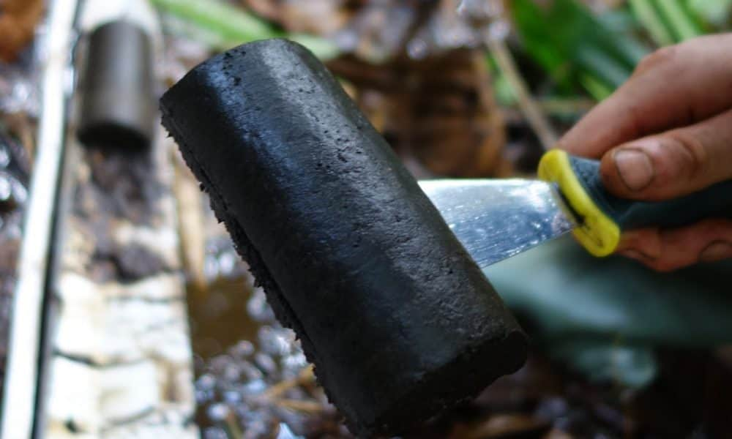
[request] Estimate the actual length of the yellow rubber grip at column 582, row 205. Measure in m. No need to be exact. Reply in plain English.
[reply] Tip to tip, the yellow rubber grip at column 582, row 205 measures about 0.05 m.
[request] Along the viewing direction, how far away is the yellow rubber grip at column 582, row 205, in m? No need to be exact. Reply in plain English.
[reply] The picture puts the yellow rubber grip at column 582, row 205 at a depth of 0.40 m.
